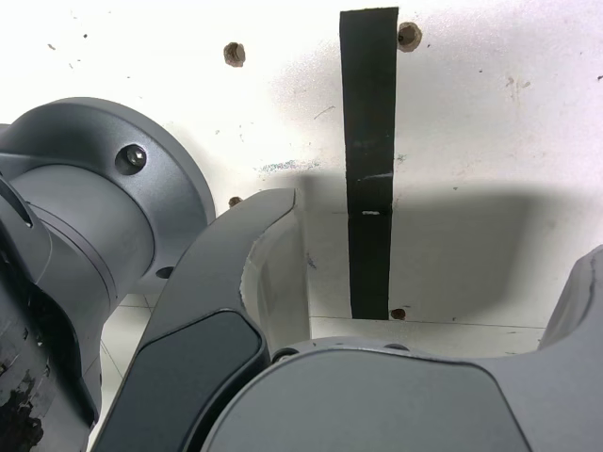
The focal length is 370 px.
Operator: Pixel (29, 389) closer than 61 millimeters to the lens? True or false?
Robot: False
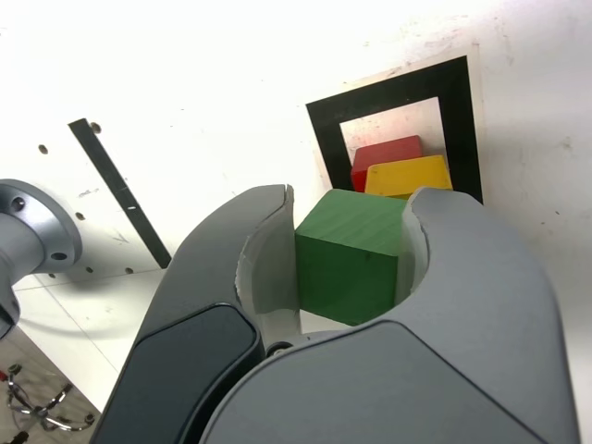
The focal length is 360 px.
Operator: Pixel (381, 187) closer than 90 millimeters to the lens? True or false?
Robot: False
